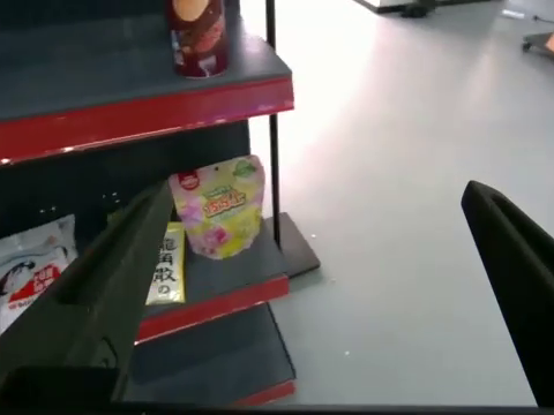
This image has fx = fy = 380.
At which pixel can you see a red-edged dark metal shelf, and how far away, in cm?
(91, 121), 40.3 centimeters
Depth estimate for the pink-and-green snack bag, please. Answer in cm. Just the number.
71.8
Where in the image do you see the maroon cylindrical can, and how far from the camera (in cm)?
(199, 28), 40.7 centimeters
